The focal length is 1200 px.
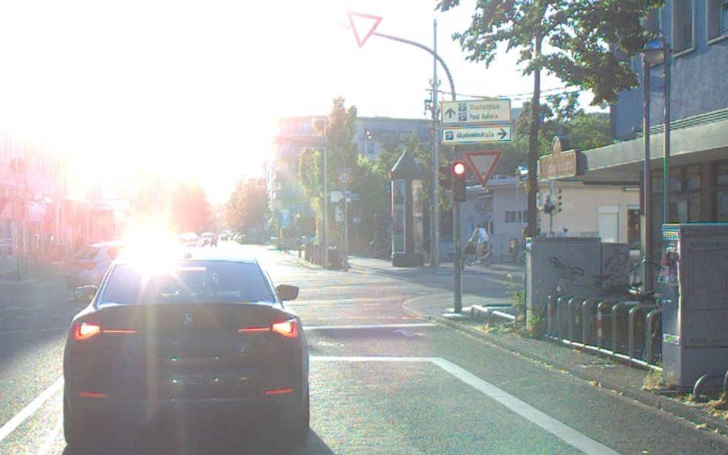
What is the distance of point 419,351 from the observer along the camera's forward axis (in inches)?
670

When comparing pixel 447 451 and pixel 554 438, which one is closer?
pixel 447 451

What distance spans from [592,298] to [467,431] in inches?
270

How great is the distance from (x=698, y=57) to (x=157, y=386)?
18779 millimetres

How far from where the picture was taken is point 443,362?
15560 mm

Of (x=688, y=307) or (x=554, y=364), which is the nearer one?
(x=688, y=307)

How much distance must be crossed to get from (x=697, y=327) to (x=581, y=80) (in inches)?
316

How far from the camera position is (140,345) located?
828 cm

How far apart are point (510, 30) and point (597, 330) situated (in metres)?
4.69

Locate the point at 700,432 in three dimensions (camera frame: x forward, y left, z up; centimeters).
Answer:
(1000, -278, -161)

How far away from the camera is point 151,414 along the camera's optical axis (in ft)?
26.9

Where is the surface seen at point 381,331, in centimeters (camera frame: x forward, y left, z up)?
(2056, -29, -169)

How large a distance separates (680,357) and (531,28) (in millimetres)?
9305

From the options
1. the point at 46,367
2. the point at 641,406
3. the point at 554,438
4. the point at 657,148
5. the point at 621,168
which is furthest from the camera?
the point at 621,168

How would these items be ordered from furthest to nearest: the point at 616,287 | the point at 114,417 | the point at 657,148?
the point at 657,148 > the point at 616,287 > the point at 114,417

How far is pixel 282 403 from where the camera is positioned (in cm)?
841

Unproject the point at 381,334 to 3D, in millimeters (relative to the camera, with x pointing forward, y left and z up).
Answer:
(19859, -285, -1693)

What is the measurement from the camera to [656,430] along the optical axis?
33.3ft

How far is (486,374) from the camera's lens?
1410 centimetres

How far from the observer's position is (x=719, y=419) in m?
10.5

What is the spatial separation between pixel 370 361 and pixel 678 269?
4487 mm

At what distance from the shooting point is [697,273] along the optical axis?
12.4 m

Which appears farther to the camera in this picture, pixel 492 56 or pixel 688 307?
pixel 492 56
